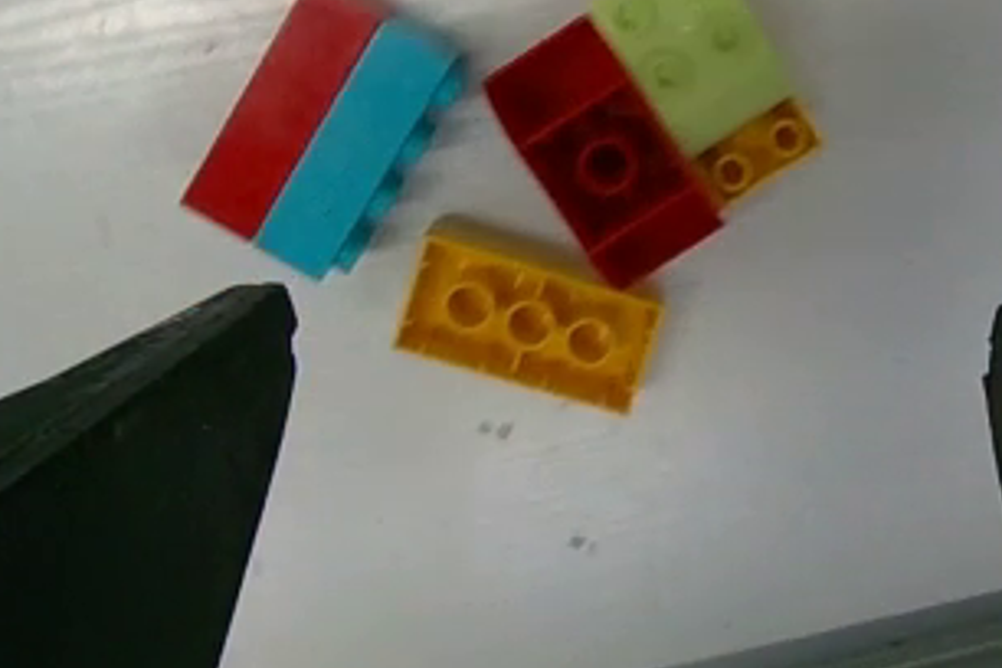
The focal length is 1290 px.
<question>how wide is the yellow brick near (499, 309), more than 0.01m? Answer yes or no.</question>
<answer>Yes.</answer>
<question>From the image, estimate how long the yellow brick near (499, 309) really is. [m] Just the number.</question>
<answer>0.063</answer>
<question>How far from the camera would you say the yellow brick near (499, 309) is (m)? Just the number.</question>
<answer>0.332</answer>
